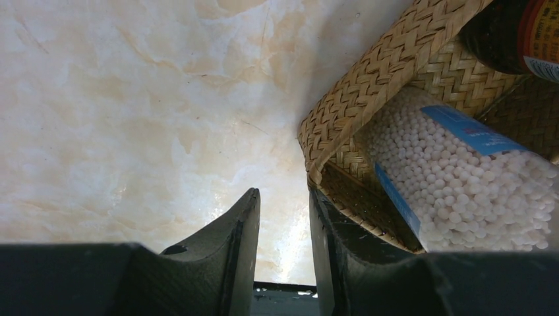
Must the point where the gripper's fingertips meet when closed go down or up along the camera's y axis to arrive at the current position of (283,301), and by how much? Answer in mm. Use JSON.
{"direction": "down", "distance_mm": 132}

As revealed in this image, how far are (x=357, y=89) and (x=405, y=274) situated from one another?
12.5cm

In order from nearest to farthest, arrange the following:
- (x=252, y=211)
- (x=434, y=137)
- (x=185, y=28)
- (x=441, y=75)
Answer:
(x=252, y=211), (x=434, y=137), (x=185, y=28), (x=441, y=75)

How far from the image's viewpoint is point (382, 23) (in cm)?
16.6

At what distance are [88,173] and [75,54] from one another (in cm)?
8.3

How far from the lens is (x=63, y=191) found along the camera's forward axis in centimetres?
20.5

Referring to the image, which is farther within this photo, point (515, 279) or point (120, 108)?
point (120, 108)

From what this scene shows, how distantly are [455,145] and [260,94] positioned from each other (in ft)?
0.370

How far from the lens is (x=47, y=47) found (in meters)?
0.156

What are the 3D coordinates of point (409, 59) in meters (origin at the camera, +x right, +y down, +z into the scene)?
(0.057, -0.045, 0.129)

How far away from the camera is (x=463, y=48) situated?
169 millimetres

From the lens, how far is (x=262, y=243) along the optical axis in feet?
0.828

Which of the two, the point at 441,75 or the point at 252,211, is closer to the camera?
the point at 252,211

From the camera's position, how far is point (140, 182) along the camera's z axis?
0.208 meters

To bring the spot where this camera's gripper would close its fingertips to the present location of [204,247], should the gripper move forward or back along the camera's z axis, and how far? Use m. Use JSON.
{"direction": "back", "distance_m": 0.076}

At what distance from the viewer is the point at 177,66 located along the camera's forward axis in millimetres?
168

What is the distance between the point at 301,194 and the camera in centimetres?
22.7

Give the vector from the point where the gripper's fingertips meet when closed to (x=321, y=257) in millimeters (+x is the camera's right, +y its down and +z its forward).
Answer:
(14, 17, -44)

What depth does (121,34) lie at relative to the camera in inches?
6.14

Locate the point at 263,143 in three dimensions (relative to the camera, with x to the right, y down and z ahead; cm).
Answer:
(-1.5, -1.1, 20.0)

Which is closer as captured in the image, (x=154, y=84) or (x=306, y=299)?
(x=154, y=84)

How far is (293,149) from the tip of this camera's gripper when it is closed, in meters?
0.062

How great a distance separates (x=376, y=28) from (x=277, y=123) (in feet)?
0.273

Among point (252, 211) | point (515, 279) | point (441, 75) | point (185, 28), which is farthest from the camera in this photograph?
point (441, 75)

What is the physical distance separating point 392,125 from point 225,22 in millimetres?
110

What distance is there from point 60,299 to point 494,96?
22.9cm

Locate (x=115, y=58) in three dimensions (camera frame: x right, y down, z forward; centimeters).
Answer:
(-9.7, -5.8, 16.2)
